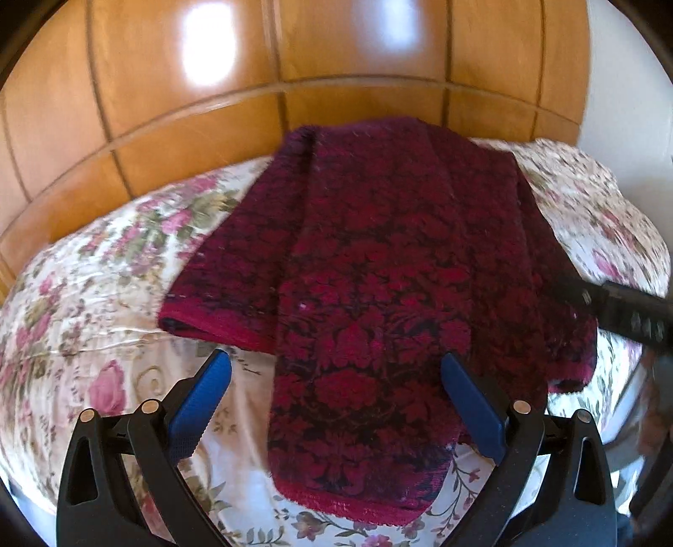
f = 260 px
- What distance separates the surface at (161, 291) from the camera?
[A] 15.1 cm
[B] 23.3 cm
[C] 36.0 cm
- B
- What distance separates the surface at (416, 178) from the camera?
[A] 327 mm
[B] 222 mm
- B
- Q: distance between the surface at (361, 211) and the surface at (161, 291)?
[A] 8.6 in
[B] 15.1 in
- A
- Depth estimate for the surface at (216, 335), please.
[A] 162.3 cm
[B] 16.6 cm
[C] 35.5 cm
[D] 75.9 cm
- B
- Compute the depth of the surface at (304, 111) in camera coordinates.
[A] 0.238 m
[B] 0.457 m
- B
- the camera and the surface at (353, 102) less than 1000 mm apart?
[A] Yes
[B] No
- A
